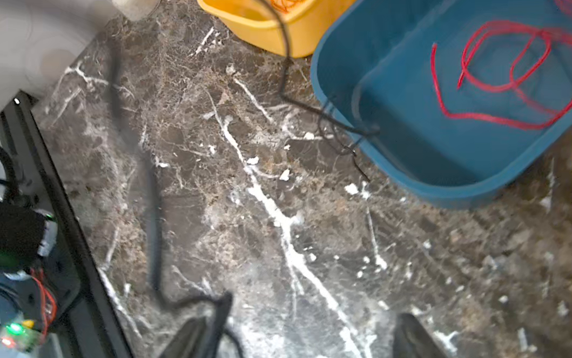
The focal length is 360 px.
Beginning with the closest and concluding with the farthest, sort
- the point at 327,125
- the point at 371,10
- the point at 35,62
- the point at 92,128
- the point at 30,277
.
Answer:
the point at 371,10
the point at 327,125
the point at 30,277
the point at 92,128
the point at 35,62

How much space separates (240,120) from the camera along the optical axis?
36.7cm

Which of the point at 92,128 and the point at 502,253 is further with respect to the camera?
the point at 92,128

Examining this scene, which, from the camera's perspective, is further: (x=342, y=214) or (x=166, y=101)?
(x=166, y=101)

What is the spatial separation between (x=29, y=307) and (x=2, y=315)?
6.0 cm

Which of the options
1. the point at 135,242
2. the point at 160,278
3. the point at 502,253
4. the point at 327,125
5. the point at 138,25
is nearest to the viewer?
the point at 502,253

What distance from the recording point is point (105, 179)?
0.43 metres

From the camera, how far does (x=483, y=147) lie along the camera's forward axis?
0.25 meters

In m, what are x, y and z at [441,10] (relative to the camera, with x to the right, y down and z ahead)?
(0.136, -0.138, 0.296)

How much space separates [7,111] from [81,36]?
0.16 m

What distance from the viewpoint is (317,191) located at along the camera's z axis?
0.992 feet

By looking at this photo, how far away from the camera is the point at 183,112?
1.346 feet

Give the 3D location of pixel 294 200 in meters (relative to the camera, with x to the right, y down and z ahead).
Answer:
(0.008, 0.015, 0.309)

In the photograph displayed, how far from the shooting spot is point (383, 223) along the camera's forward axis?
0.883 feet

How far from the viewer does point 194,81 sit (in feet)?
1.38

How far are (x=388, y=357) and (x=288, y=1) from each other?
33.2 cm

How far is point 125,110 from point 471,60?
0.40 meters

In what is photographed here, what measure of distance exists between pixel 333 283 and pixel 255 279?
0.07 m

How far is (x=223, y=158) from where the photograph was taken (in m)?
0.36

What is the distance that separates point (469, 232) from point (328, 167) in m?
0.11

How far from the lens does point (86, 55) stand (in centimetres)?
55.8

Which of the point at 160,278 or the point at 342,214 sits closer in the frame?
the point at 342,214

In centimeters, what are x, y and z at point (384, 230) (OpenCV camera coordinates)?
(7.2, 3.4, 26.7)
